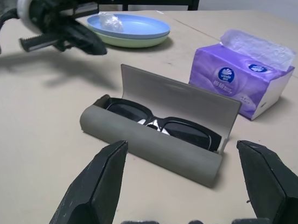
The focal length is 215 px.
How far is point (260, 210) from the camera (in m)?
0.094
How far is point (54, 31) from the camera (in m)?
0.291
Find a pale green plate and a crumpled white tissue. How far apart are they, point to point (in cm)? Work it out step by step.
Pale green plate: at (131, 42), depth ≈ 43.5 cm
Crumpled white tissue: at (110, 21), depth ≈ 44.1 cm
Gap across the image ≈ 6.7 cm
Depth gap = 44.1 - 43.5 = 0.6 cm
Distance = √(gap across the image² + depth gap²) = √(6.7² + 0.6²) = 6.7 cm
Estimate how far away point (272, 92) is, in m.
0.292
